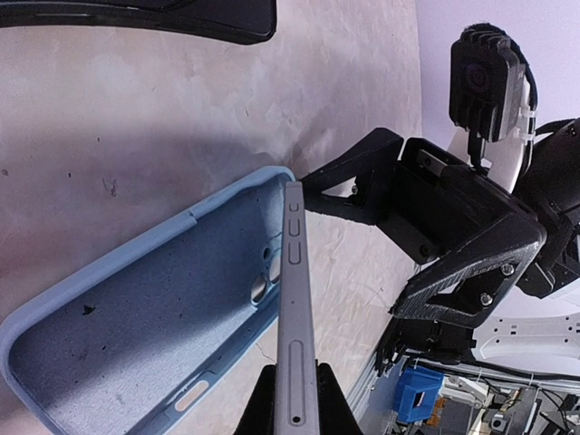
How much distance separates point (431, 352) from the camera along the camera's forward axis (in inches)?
17.96

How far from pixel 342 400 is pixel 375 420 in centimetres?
63.6

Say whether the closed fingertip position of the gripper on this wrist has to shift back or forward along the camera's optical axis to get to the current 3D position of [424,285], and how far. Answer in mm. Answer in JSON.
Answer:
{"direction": "forward", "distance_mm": 21}

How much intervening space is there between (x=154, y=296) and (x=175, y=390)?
0.151ft

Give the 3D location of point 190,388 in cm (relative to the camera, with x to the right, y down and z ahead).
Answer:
(-4.5, 7.7, 12.6)

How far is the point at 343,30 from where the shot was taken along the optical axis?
0.22 meters

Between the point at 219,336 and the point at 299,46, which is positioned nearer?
the point at 219,336

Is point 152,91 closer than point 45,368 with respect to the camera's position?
No

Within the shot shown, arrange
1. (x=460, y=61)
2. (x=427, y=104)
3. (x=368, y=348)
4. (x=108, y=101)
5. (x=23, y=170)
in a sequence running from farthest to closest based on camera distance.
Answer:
(x=427, y=104) → (x=368, y=348) → (x=460, y=61) → (x=108, y=101) → (x=23, y=170)

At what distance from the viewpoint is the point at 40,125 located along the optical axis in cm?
6.8

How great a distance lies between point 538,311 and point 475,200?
638mm

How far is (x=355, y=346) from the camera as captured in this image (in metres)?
0.34

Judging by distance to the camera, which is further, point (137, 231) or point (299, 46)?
point (299, 46)

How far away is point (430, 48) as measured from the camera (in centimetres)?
49.4

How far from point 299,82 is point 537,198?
18.6 cm

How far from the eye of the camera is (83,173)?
0.273ft

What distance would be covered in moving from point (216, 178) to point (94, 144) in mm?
56

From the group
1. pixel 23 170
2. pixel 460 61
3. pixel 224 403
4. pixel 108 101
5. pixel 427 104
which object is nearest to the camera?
pixel 23 170

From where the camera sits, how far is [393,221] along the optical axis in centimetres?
21.4

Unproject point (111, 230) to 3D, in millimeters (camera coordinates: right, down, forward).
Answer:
(-59, 4, 94)

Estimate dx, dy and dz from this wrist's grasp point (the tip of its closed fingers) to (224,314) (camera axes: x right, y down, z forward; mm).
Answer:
(-32, -5, 49)

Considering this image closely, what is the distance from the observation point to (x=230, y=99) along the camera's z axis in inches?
5.25

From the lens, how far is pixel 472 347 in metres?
0.41

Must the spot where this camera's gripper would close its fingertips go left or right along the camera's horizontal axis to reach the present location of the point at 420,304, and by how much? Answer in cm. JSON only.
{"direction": "right", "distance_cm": 5.2}

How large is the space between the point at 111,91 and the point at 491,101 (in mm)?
160

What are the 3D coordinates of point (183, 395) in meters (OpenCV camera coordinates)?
(-0.047, 0.078, 0.121)

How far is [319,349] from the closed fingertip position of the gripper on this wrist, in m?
0.17
